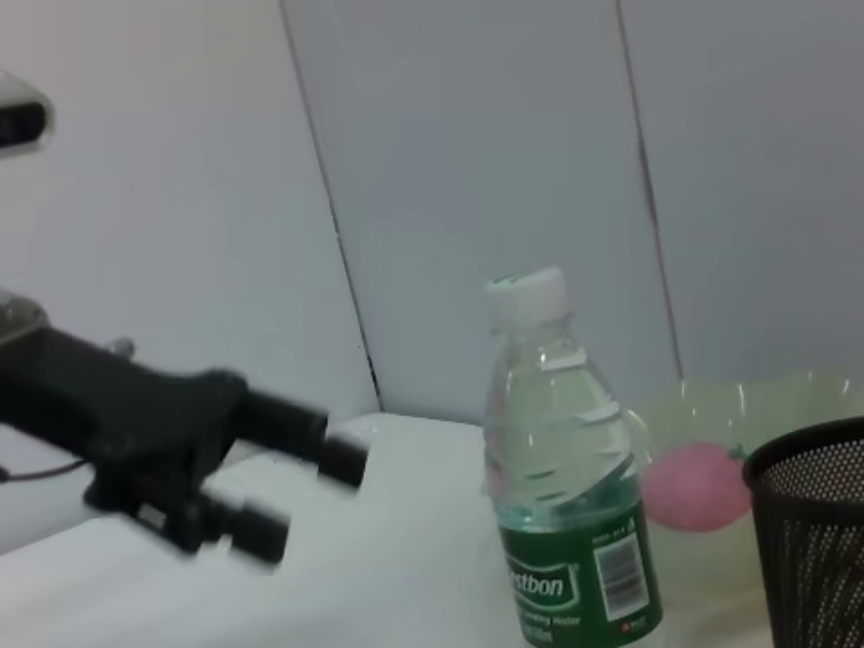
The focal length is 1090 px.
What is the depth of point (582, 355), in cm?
43.4
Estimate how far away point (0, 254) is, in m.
0.872
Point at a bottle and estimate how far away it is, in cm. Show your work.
Pixel: (571, 542)
Opposite edges: (493, 507), (639, 473)
Size in pixels = sqrt((639 - 493)^2 + (507 - 473)^2) = 150 px
Actual size: about 6.0 cm
Depth = focal length * actual size / size in pixels = 1090 * 6.0 / 150 = 43.6 cm
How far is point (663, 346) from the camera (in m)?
0.718
